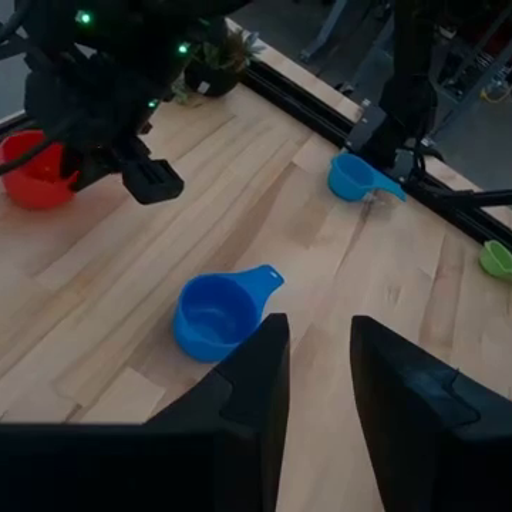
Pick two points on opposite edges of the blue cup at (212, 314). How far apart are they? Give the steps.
True size ≈ 12.2 cm
Endpoints: (180, 347), (261, 266)
Size in the image = sqrt((261 - 180)^2 + (347 - 266)^2) = 115 px
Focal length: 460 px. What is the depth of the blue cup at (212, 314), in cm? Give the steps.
Distance from the camera = focal length * true size / size in the image = 460 * 12.2 / 115 = 48.8 cm
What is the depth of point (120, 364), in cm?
41.6
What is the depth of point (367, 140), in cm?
77.7
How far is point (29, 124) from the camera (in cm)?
52.7
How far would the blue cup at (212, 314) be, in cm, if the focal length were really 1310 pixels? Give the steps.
Distance from the camera = focal length * true size / size in the image = 1310 * 12.2 / 115 = 139.0 cm
